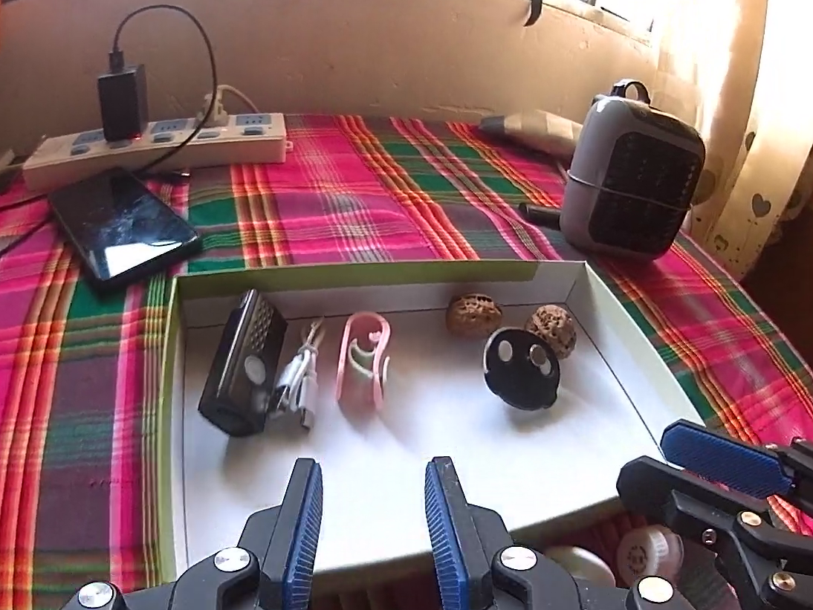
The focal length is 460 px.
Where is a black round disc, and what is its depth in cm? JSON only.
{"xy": [521, 365], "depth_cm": 21.7}
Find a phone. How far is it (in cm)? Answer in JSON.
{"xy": [122, 232], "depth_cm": 26.7}
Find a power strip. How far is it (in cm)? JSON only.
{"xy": [157, 146], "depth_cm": 33.7}
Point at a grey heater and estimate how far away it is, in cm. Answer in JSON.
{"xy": [632, 189], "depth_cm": 29.6}
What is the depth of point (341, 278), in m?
0.23
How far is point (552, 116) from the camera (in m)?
0.47
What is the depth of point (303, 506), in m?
0.10
